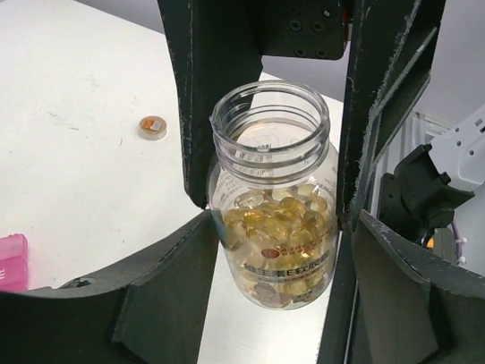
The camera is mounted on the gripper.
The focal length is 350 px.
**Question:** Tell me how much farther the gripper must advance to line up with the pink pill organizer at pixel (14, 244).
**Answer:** Approximately 9 cm.

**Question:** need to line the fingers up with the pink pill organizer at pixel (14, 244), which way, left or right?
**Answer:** Left.

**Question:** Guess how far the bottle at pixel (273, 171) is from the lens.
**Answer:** Approximately 11 cm.

